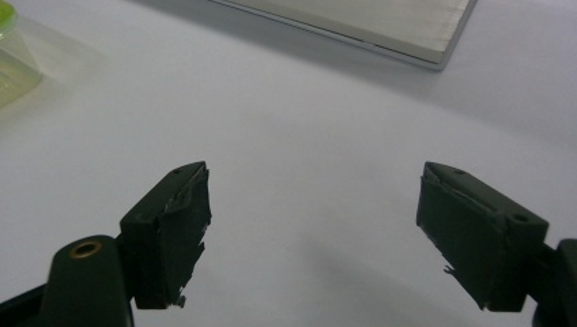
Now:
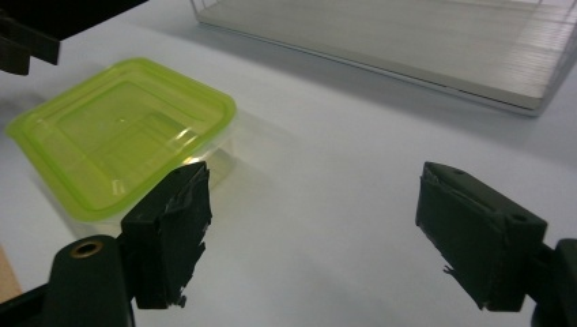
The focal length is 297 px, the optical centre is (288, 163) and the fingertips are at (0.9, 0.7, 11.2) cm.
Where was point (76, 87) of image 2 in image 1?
out of view
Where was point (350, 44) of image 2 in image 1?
out of view
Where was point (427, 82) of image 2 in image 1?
[347, 37]
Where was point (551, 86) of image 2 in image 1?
[452, 39]
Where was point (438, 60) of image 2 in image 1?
[357, 14]
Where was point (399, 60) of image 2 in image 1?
[319, 14]
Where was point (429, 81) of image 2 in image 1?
[349, 36]
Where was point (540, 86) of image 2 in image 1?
[445, 41]
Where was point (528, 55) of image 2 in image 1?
[436, 12]
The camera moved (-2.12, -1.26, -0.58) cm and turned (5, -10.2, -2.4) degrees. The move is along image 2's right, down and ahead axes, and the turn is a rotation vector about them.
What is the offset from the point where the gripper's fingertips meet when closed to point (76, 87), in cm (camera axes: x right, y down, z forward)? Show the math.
Match in image 1: out of view, so can't triangulate
Depth ~ 23.4 cm
Right of the camera = (x - centre x) * depth / focal length = (76 - 288) * 23.4 / 297 = -16.7 cm
Down from the camera = (y - centre y) * depth / focal length = (87 - 163) * 23.4 / 297 = -6.0 cm
From the fingertips = (right, down, depth) - fingertips = (-16.7, -6.0, 23.4) - (0.9, 0.7, 11.2) = (-17.6, -6.7, 12.2) cm
Between the fingers? no
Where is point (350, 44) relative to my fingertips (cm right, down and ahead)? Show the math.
Match in image 1: out of view, so can't triangulate
Depth ~ 28.6 cm
Right of the camera = (x - centre x) * depth / focal length = (350 - 288) * 28.6 / 297 = 6.0 cm
Down from the camera = (y - centre y) * depth / focal length = (44 - 163) * 28.6 / 297 = -11.5 cm
From the fingertips = (right, down, depth) - fingertips = (6.0, -11.5, 28.6) - (0.9, 0.7, 11.2) = (5.1, -12.2, 17.4) cm
Between the fingers? no
